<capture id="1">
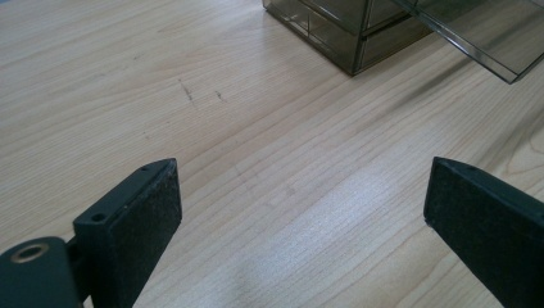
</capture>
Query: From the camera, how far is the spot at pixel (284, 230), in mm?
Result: 162 mm
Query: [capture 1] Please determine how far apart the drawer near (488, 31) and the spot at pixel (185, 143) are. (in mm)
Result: 185 mm
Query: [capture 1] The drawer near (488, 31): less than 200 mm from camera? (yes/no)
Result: Yes
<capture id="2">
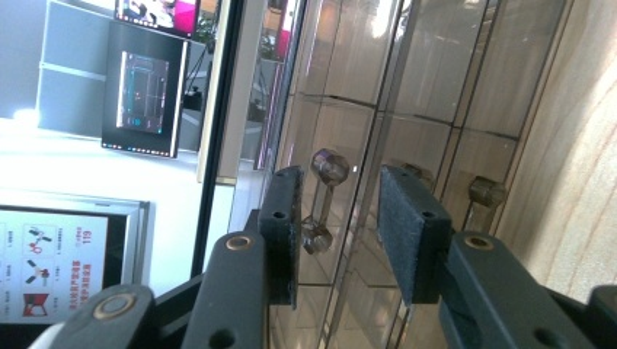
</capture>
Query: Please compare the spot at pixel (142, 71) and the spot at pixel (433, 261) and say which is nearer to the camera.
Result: The spot at pixel (433, 261)
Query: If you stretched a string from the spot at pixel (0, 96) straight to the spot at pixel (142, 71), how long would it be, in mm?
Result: 879 mm
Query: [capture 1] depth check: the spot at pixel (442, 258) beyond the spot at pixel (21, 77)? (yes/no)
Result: No
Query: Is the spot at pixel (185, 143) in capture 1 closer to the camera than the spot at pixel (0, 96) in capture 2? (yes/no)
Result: Yes
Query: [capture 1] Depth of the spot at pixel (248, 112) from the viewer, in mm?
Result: 212 mm
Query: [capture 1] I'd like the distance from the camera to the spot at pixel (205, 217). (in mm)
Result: 170 mm
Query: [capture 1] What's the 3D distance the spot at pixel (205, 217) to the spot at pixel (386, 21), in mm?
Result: 187 mm
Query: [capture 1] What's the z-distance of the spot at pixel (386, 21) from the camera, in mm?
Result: 203 mm
